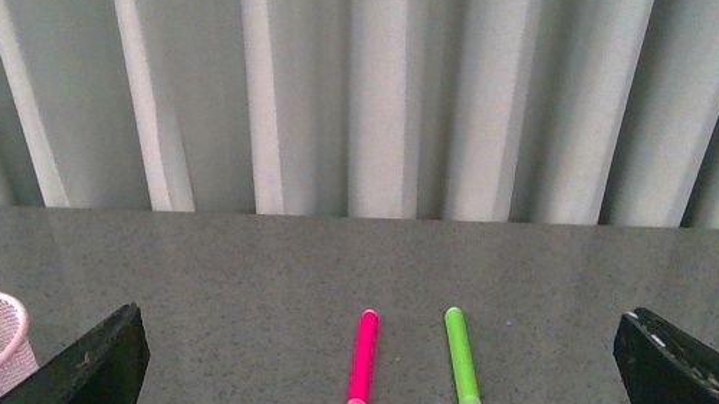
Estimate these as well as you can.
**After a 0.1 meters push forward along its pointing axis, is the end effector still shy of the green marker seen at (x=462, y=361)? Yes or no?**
yes

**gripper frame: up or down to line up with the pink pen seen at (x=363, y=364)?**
down

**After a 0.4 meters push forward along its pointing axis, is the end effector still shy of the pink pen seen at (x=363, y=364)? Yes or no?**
no

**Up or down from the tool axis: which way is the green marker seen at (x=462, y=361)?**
down

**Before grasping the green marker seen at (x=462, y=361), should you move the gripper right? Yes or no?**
yes

